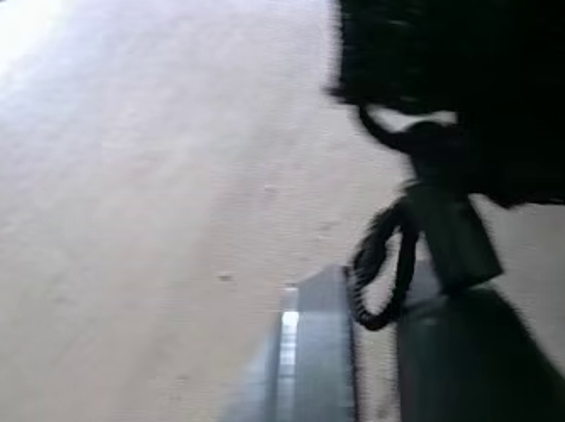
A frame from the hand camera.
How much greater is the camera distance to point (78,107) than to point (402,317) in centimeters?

13.8 cm

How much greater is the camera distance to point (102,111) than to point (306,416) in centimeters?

14.8 cm

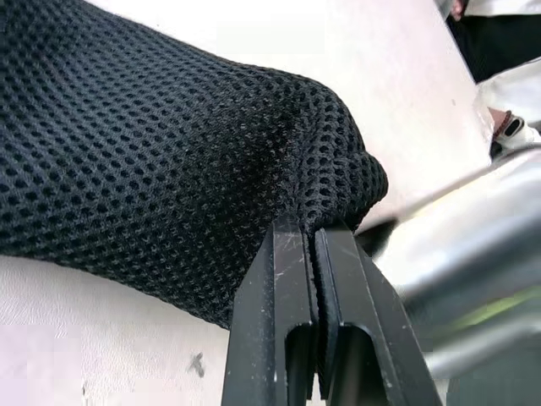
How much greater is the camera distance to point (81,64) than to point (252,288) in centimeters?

4.1 cm

